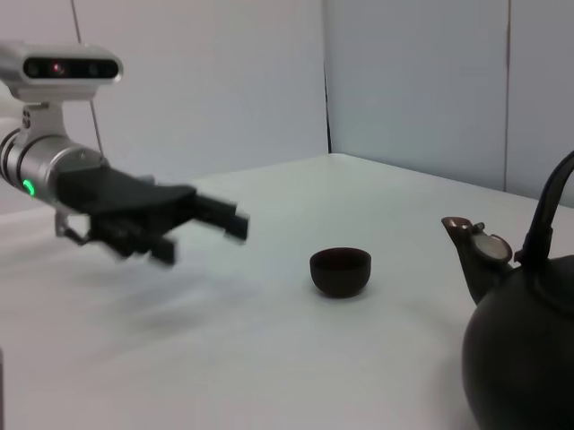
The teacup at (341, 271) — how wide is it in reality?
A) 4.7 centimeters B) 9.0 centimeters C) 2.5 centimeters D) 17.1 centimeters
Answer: A)
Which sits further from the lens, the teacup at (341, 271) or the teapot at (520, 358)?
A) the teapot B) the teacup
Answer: B)
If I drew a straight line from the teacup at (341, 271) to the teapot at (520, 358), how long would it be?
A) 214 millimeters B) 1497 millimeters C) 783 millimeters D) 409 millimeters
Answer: A)
